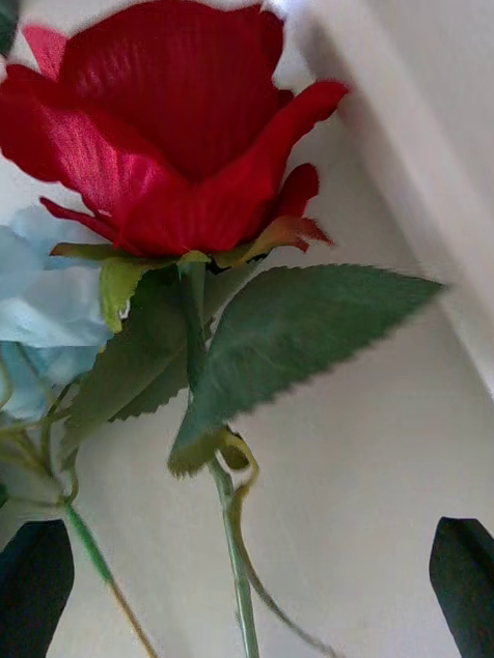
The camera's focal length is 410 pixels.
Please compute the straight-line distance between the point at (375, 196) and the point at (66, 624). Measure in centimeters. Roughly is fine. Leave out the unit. 22
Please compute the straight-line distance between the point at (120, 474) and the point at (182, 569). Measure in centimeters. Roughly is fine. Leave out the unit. 5
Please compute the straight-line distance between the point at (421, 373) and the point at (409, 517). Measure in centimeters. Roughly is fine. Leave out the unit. 5
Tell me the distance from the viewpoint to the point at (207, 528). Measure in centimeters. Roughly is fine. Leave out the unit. 16
